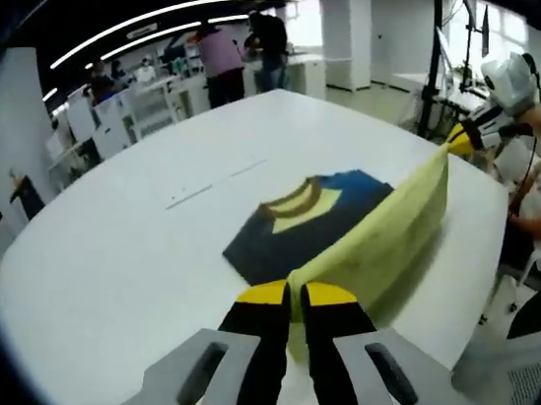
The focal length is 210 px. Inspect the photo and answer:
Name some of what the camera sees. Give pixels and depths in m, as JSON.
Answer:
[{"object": "garment", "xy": [366, 247], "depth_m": 0.139}]

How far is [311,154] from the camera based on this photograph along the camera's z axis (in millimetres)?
526

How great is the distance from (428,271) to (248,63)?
273.2 cm

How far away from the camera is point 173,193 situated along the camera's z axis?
0.48m

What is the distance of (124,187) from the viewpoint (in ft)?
1.79

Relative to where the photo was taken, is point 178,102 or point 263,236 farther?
point 178,102

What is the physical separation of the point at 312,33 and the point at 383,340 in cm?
585.2

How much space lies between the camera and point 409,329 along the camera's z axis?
0.19 m

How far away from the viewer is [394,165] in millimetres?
450

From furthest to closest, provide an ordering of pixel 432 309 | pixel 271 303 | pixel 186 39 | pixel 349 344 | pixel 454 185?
pixel 186 39 → pixel 454 185 → pixel 432 309 → pixel 271 303 → pixel 349 344

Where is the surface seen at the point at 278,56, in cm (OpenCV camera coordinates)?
(4.2, -160.8, 191.4)

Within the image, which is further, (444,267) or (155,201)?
(155,201)

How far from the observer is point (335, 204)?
37.7 cm

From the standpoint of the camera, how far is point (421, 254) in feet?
0.88

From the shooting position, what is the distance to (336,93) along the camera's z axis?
137.70 inches

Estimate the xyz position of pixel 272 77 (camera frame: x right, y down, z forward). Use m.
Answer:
(-0.011, -1.412, 2.075)

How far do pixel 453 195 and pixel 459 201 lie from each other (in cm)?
2.2

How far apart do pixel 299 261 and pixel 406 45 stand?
510.2 cm
